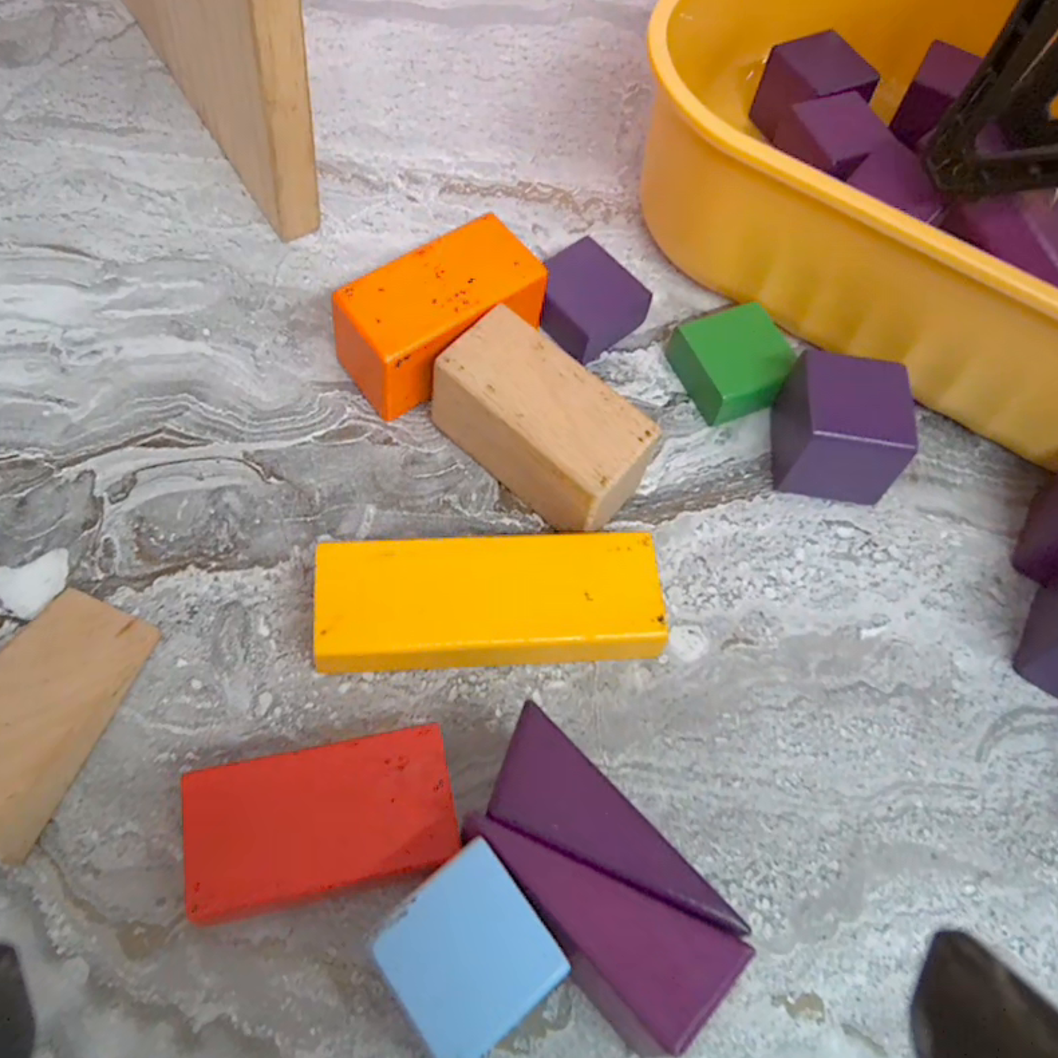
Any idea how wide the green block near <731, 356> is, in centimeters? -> 3.4 cm
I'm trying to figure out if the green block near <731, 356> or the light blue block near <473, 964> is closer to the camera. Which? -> the light blue block
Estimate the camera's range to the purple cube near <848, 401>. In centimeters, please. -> 25.3 cm
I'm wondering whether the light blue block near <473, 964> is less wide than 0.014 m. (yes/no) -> no
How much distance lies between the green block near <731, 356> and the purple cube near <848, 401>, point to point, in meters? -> 0.038 m
